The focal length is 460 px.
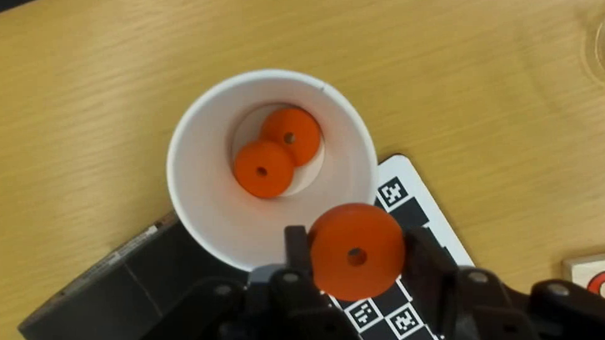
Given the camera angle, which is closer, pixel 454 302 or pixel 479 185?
pixel 454 302

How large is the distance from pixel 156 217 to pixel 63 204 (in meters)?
0.064

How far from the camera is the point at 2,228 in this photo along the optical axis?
0.304 meters

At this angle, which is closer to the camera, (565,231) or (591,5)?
(591,5)

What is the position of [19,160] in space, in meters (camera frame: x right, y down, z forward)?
(-0.190, -0.006, 0.297)

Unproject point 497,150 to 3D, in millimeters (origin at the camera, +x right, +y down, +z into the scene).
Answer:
(124, -12, 302)

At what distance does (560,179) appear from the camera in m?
0.307

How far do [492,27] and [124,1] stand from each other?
0.741ft

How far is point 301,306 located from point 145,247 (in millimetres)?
114

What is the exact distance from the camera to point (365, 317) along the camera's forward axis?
0.308m

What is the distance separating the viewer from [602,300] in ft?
0.389

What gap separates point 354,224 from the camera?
0.162m

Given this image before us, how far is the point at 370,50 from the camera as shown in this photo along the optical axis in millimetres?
291

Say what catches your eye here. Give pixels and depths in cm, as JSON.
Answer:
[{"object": "round orange disc", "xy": [357, 231], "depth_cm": 16.2}]

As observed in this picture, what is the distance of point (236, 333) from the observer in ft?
0.366

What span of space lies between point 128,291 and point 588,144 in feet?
0.942

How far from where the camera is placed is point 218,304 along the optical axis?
0.359 feet

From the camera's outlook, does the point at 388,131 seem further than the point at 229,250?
Yes
